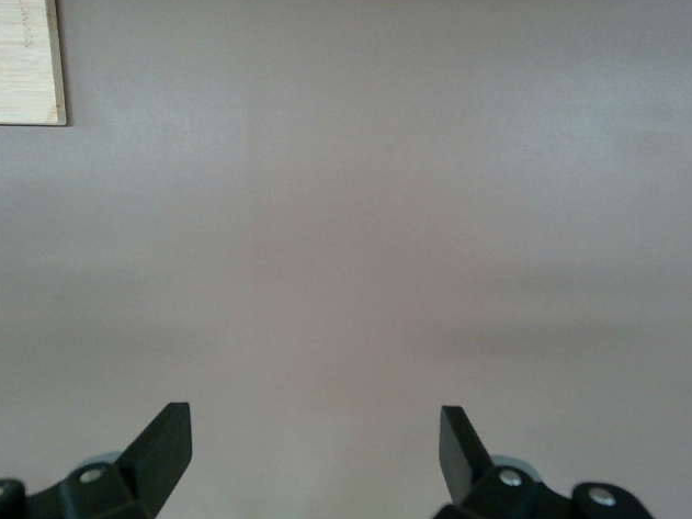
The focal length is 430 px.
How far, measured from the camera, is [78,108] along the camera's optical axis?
1.777 ft

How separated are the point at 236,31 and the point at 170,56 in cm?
8.9

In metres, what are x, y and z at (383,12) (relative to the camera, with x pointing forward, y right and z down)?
(0.511, 0.045, -0.299)

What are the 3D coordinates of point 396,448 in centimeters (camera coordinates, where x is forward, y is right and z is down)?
(61.8, 7.4, 27.6)

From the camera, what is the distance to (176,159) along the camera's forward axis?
1.807 ft

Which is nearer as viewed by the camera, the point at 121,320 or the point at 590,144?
the point at 590,144

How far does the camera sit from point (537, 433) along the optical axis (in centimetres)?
60.8

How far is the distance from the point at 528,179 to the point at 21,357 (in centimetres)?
74.5

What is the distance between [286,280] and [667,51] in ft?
1.813

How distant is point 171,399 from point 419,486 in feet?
1.271

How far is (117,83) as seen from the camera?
535 millimetres

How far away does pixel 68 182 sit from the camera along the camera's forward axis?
560mm

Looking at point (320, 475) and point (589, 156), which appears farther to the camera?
point (320, 475)

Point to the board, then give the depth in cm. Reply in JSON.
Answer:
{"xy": [26, 60], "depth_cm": 52.1}

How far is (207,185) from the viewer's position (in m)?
0.556

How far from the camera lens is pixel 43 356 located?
0.606m

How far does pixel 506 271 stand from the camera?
1.855 feet
